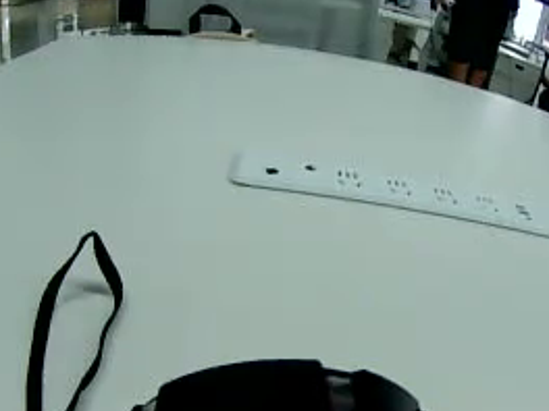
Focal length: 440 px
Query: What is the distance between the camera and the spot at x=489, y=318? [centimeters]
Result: Its depth is about 22.9 centimeters.
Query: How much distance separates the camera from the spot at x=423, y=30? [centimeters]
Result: Somewhere near 305.7 centimeters.
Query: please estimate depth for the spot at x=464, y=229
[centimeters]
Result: I'd say 31.6 centimeters.
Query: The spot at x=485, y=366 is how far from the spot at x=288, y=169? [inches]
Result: Roughly 8.5 inches.
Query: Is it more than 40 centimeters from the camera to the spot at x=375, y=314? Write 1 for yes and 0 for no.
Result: 0
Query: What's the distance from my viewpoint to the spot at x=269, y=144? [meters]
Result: Somewhere near 0.394 meters.
